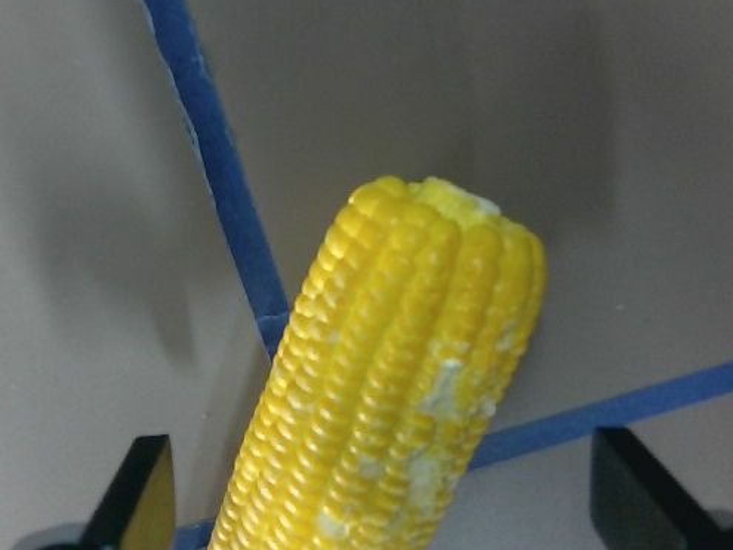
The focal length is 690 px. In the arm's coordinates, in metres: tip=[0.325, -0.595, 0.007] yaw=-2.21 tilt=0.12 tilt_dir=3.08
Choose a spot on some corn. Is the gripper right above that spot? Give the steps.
Corn: at (416, 307)
Going straight down, the gripper lands at: (377, 446)
Offset right in the image ≈ 0.007 m
Offset up in the image ≈ 0.040 m
Image right, in the arm's axes = (cos(yaw), sin(yaw)) = (cos(-2.21), sin(-2.21)) = (-0.597, -0.803)
Image up, in the arm's axes = (-sin(yaw), cos(yaw)) = (0.803, -0.597)
Move = offset right × image right + offset up × image up = 0.007 × (-0.597, -0.803) + 0.040 × (0.803, -0.597) = (0.028, -0.030) m
Target = tip + move = (0.325, -0.595) + (0.028, -0.030) = (0.353, -0.625) m
Distance to move = √(0.028² + (-0.030)²) = 0.041 m
Lined up (within 0.02 m)? 0.041 ≥ 0.02, so no
